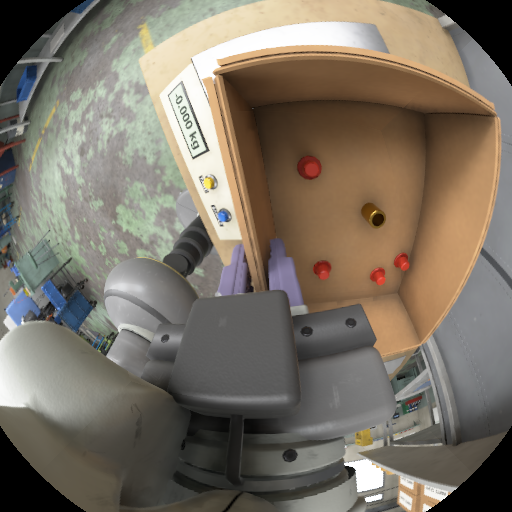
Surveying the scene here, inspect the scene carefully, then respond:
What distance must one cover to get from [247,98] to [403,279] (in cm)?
28.7

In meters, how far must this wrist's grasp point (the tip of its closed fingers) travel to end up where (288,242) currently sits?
0.059

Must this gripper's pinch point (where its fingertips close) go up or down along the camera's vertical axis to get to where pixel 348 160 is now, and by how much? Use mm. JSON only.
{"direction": "up", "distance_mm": 90}

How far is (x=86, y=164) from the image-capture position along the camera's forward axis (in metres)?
1.086

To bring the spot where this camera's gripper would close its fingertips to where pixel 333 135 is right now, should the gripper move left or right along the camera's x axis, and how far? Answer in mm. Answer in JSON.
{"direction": "right", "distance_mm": 67}

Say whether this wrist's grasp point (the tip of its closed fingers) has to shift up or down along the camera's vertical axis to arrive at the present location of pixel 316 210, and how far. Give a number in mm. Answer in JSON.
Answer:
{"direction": "up", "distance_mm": 46}

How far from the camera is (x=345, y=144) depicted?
13.7 centimetres

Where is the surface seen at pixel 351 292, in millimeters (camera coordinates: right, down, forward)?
(136, 52, 236)

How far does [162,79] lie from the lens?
0.202 meters

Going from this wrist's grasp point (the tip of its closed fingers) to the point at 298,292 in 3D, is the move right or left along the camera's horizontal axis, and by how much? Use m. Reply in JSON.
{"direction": "right", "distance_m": 0.018}

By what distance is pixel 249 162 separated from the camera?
0.314 ft

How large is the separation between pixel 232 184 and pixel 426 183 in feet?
0.691

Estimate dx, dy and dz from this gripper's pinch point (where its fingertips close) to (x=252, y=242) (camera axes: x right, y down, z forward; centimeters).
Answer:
(-0.6, -0.7, -5.8)

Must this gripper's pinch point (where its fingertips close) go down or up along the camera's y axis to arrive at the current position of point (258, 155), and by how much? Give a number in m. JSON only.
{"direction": "up", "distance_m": 0.079}

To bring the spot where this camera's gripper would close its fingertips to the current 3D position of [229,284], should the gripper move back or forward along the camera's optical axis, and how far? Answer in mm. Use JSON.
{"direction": "back", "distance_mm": 48}

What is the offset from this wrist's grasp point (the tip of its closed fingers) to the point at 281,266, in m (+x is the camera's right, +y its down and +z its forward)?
(0.012, 0.007, -0.043)

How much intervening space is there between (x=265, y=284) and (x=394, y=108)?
206 mm

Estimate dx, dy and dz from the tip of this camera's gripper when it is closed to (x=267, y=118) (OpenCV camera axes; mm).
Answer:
(6, -123, -23)

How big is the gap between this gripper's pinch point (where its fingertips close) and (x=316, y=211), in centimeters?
7.7

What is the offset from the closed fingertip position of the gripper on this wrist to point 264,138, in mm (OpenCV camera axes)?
(4, -107, -12)
